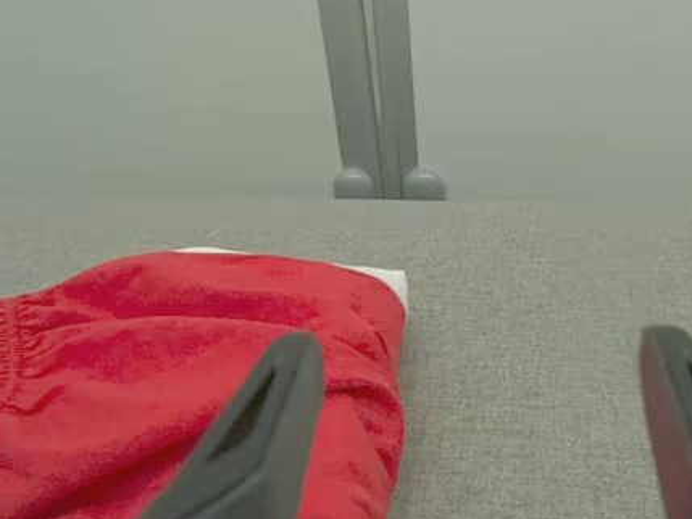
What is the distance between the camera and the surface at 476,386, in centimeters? 31 centimeters.
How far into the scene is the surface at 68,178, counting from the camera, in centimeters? 85 centimeters.
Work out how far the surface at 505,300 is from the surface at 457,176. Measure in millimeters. 411 millimeters.
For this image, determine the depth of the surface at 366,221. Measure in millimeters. 440 millimeters.
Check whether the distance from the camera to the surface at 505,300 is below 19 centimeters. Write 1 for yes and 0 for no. 0
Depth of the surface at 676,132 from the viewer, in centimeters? 68 centimeters.
